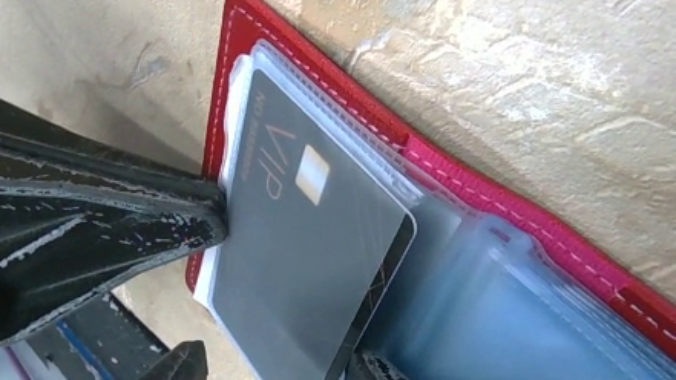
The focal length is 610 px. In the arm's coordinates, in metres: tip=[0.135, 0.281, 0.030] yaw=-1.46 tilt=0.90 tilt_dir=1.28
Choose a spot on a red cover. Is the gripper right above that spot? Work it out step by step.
Red cover: at (253, 20)
Going straight down, the gripper lands at: (300, 338)
Error right in the image: about -0.022 m
Error up in the image: about 0.072 m
Image right, in the arm's axes = (cos(yaw), sin(yaw)) = (cos(-1.46), sin(-1.46)) = (0.111, -0.994)
Image up, in the arm's axes = (-sin(yaw), cos(yaw)) = (0.994, 0.111)
Move = error right * image right + error up * image up = -0.022 * (0.111, -0.994) + 0.072 * (0.994, 0.111) = (0.069, 0.030) m
New position = tip + move = (0.135, 0.281) + (0.069, 0.030) = (0.204, 0.311) m
Distance to move = sqrt(0.069^2 + 0.030^2) = 0.075 m
Lined up (within 0.02 m)? 0.075 >= 0.02, so no
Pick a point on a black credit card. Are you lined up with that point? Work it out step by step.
Black credit card: at (318, 242)
Going straight down, the gripper lands at: (300, 338)
Error right in the image: about 0.005 m
Error up in the image: about 0.030 m
Image right, in the arm's axes = (cos(yaw), sin(yaw)) = (cos(-1.46), sin(-1.46)) = (0.111, -0.994)
Image up, in the arm's axes = (-sin(yaw), cos(yaw)) = (0.994, 0.111)
Move = error right * image right + error up * image up = 0.005 * (0.111, -0.994) + 0.030 * (0.994, 0.111) = (0.030, -0.002) m
New position = tip + move = (0.135, 0.281) + (0.030, -0.002) = (0.165, 0.279) m
Distance to move = sqrt(0.030^2 + (-0.002)^2) = 0.030 m
Lined up (within 0.02 m)? 0.030 >= 0.02, so no
